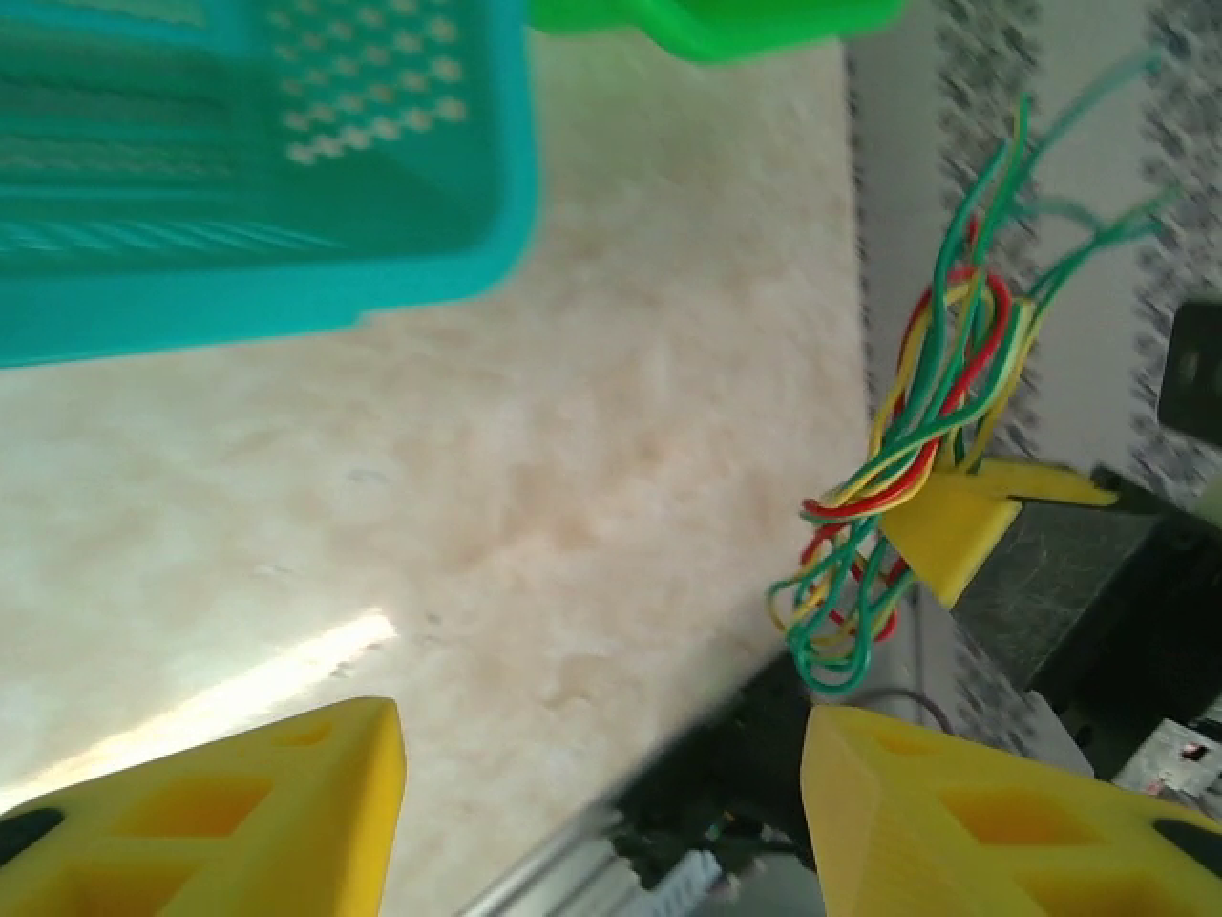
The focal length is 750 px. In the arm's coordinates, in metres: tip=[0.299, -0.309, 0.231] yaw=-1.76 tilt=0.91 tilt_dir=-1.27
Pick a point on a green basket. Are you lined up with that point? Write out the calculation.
Green basket: pixel (697, 29)
Spot straight below the gripper: (100, 537)
Gap right in the image ≈ 0.169 m
Gap up in the image ≈ 0.181 m
Image right, in the arm's axes = (cos(yaw), sin(yaw)) = (cos(-1.76), sin(-1.76)) = (-0.188, -0.982)
Image up, in the arm's axes = (-sin(yaw), cos(yaw)) = (0.982, -0.188)
Move = gap right * image right + gap up * image up = 0.169 * (-0.188, -0.982) + 0.181 * (0.982, -0.188) = (0.146, -0.200) m
New position = tip + move = (0.299, -0.309) + (0.146, -0.200) = (0.445, -0.509) m
Distance to move = sqrt(0.146^2 + (-0.200)^2) = 0.248 m
Lined up (within 0.02 m)? 0.248 >= 0.02, so no
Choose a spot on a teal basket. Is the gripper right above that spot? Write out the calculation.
Teal basket: pixel (226, 170)
Spot straight below the gripper: (100, 537)
Gap right in the image ≈ 0.039 m
Gap up in the image ≈ 0.120 m
Image right, in the arm's axes = (cos(yaw), sin(yaw)) = (cos(-1.76), sin(-1.76)) = (-0.188, -0.982)
Image up, in the arm's axes = (-sin(yaw), cos(yaw)) = (0.982, -0.188)
Move = gap right * image right + gap up * image up = 0.039 * (-0.188, -0.982) + 0.120 * (0.982, -0.188) = (0.111, -0.061) m
New position = tip + move = (0.299, -0.309) + (0.111, -0.061) = (0.410, -0.370) m
Distance to move = sqrt(0.111^2 + (-0.061)^2) = 0.127 m
Lined up (within 0.02 m)? 0.127 >= 0.02, so no
